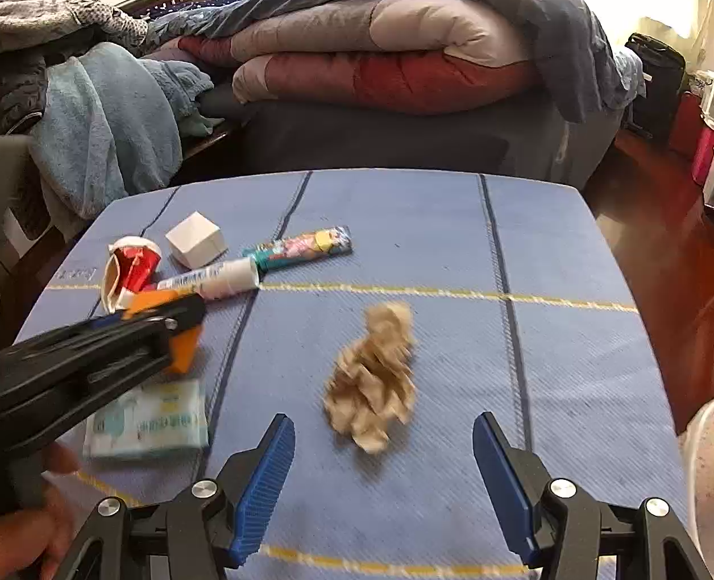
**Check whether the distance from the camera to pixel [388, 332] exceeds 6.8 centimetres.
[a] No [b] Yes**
[b] Yes

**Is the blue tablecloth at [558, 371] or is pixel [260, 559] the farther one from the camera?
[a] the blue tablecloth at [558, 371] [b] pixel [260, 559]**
[a] the blue tablecloth at [558, 371]

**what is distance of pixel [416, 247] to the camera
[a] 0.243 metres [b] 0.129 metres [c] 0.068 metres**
[a] 0.243 metres

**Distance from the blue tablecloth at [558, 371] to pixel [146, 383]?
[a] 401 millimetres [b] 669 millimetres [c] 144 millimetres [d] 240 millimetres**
[d] 240 millimetres

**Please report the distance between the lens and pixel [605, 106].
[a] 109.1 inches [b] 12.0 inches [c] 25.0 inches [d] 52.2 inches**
[c] 25.0 inches

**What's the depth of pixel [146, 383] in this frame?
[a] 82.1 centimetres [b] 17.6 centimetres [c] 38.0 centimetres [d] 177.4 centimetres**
[b] 17.6 centimetres

